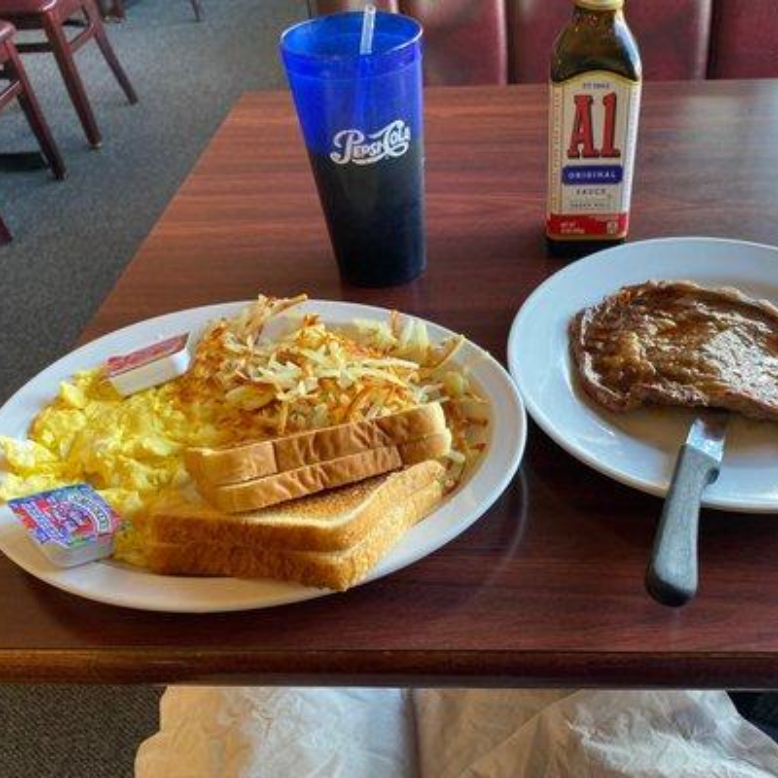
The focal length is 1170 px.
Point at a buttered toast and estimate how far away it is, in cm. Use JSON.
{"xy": [296, 533], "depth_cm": 56.6}
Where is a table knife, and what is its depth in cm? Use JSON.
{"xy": [685, 512], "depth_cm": 58.0}
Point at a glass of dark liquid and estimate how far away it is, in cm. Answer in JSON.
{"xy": [364, 139], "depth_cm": 72.5}
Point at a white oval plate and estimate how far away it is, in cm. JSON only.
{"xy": [232, 588], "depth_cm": 56.6}
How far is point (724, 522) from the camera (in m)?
0.614
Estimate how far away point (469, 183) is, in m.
0.927
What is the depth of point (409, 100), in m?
0.727
